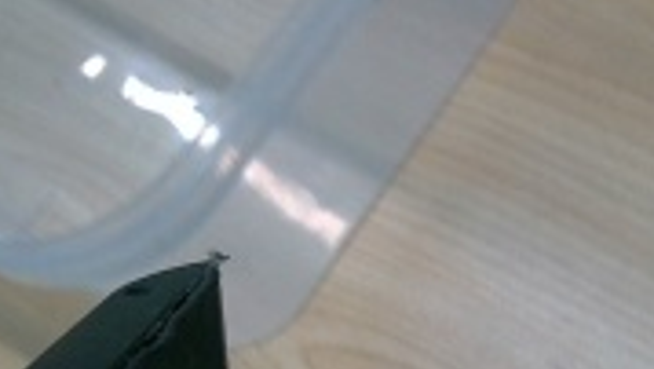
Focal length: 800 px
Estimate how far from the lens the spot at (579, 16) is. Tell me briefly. Estimated at 26.3 cm.
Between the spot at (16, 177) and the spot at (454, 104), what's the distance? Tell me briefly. Around 14.5 cm, point to point.
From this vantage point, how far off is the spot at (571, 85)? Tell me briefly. 25.4 cm.
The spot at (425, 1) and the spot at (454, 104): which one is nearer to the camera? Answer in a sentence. The spot at (425, 1) is in front.
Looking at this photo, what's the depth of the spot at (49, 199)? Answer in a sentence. The depth is 27.5 cm.
